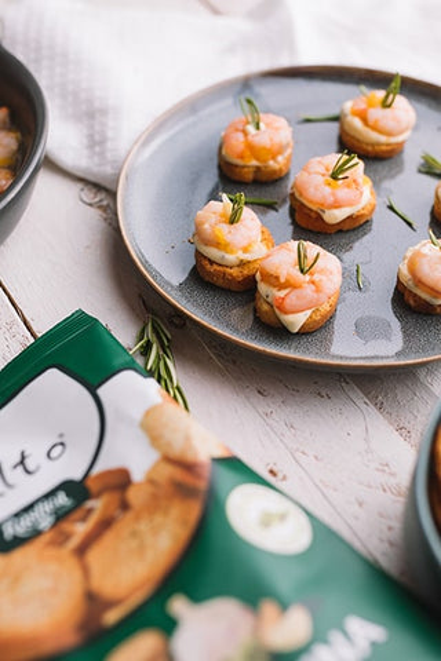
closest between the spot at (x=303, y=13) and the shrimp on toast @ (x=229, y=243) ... shrimp on toast @ (x=229, y=243)
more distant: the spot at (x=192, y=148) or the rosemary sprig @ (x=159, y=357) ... spot at (x=192, y=148)
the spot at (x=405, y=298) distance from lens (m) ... 0.609
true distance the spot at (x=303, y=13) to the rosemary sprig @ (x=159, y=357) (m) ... 0.312
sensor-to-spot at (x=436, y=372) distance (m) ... 0.598
